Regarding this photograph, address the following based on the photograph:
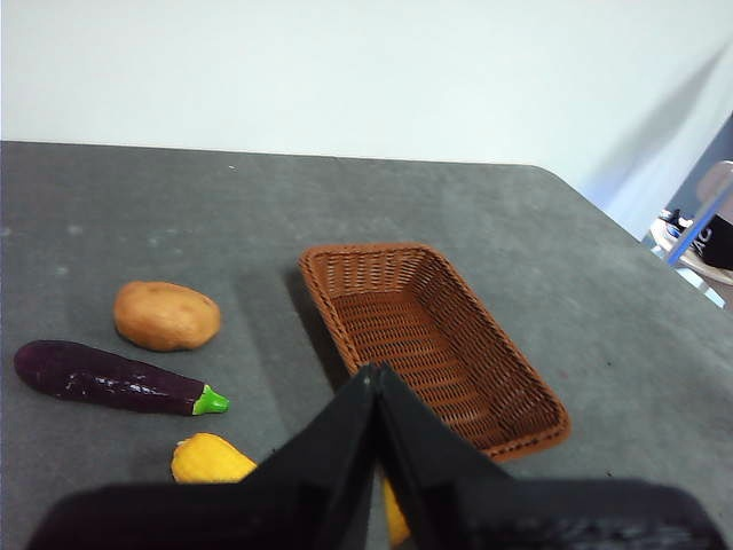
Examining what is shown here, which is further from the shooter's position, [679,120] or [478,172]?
[679,120]

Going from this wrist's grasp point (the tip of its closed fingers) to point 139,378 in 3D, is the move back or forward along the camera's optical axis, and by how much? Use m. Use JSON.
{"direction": "forward", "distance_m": 0.290}

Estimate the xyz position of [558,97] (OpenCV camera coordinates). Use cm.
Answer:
(37.8, -36.9, 108.1)

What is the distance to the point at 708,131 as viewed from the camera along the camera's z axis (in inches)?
56.92

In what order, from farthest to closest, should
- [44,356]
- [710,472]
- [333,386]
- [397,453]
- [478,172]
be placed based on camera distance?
1. [478,172]
2. [710,472]
3. [333,386]
4. [44,356]
5. [397,453]

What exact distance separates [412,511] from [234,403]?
16.49 inches

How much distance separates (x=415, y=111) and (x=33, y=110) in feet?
1.907

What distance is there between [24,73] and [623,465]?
32.31 inches

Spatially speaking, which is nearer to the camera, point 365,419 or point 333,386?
point 365,419

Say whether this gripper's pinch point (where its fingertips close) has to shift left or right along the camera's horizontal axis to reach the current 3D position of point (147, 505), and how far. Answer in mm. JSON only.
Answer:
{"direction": "left", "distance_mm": 23}

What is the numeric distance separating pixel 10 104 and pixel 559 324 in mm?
764

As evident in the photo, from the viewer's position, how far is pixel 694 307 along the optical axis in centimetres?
89.2

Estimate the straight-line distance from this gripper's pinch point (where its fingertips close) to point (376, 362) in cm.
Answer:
42.6

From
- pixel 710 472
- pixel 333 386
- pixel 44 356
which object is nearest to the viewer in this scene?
pixel 44 356

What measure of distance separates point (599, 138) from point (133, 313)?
44.99 inches

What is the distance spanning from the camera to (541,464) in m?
0.523

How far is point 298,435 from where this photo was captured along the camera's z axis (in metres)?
0.092

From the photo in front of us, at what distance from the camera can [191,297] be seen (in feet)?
1.588

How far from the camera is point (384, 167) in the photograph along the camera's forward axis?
37.34 inches

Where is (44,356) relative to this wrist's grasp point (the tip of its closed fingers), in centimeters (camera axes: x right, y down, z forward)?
(-26.0, 3.7, 27.7)

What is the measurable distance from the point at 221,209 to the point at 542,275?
492 mm

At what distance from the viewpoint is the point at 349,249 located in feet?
1.991

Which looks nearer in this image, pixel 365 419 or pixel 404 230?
pixel 365 419

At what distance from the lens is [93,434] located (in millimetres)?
410

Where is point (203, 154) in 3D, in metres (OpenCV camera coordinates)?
(-0.261, -0.185, 0.791)

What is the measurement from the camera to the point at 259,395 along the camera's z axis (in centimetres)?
48.6

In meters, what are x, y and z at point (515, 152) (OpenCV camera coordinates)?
(0.309, -0.271, 1.147)
